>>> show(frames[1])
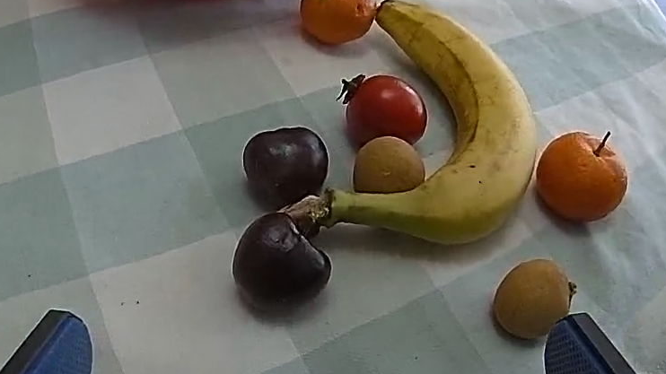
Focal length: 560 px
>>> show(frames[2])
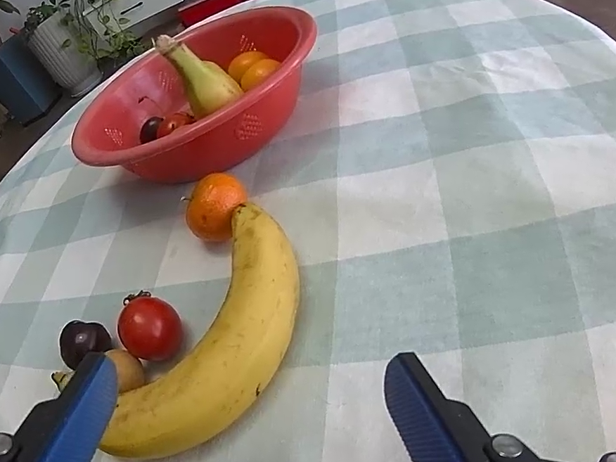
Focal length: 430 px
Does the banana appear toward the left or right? left
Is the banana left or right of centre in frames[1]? right
